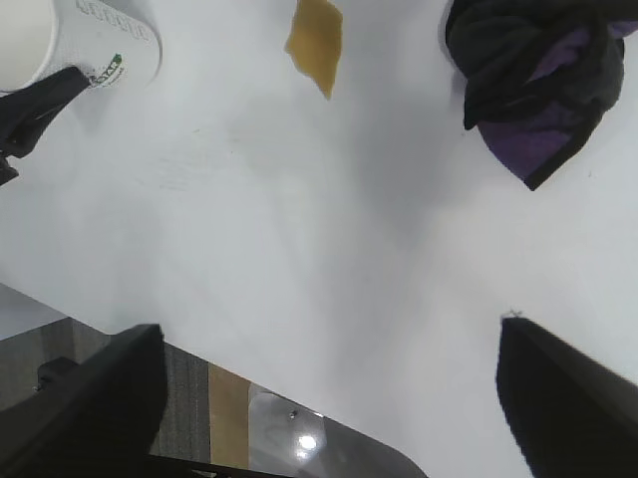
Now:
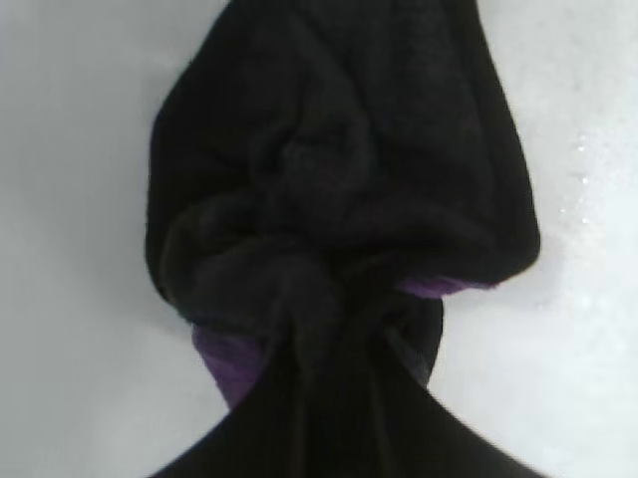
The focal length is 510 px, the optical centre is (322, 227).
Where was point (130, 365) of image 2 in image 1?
[418, 128]
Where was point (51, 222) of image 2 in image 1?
[387, 50]
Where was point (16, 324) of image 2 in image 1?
[361, 112]
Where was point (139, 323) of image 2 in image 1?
[425, 101]
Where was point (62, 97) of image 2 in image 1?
out of view
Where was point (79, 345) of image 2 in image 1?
[392, 119]
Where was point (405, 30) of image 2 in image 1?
out of view
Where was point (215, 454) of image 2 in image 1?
on the gripper
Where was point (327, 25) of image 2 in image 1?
out of view
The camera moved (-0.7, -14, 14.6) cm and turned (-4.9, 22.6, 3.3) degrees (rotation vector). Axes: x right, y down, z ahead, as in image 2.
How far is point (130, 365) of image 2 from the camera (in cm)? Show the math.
In image 1: (418, 128)
Lens distortion: small
Without the rotation = (418, 128) rotated by (4.9, -22.6, -3.3) degrees = (207, 81)
Shift in y = 81 − 365 = -284 px
Pixels from centre = 81 − 227 = -146 px
Depth = (focal length × move down − pixels from centre × move ahead) / shift = (510 × (-14) − (-146) × 14.6) / (-284) = (-7140 − (-2131.6)) / (-284) = -5008.4 / (-284) = 17.6 cm
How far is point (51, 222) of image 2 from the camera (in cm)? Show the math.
In image 1: (387, 50)
Lens distortion: small
Without the rotation = (387, 50) rotated by (4.9, -22.6, -3.3) degrees = (168, -5)
Shift in y = -5 − 222 = -227 px
Pixels from centre = -5 − 227 = -232 px
Depth = (focal length × move down − pixels from centre × move ahead) / shift = (510 × (-14) − (-232) × 14.6) / (-227) = (-7140 − (-3387.2)) / (-227) = -3752.8 / (-227) = 16.5 cm
